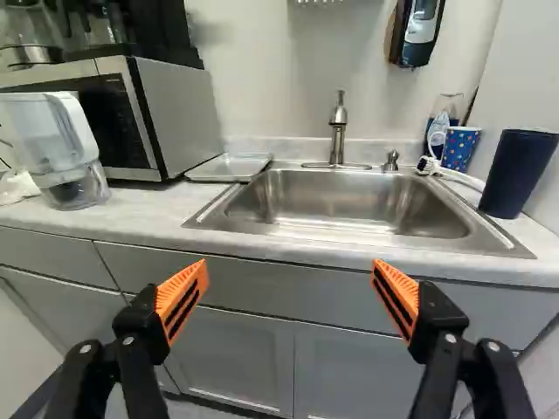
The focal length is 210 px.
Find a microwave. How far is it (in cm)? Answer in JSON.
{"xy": [167, 114], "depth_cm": 57.0}
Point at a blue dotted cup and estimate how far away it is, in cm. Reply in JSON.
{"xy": [460, 148], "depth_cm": 61.9}
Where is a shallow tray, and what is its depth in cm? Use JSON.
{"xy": [229, 167], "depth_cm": 76.9}
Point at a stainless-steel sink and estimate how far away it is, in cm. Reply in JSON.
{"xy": [367, 238], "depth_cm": 37.6}
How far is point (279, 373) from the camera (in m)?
0.59
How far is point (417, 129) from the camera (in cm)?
77.2
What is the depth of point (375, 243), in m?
0.36
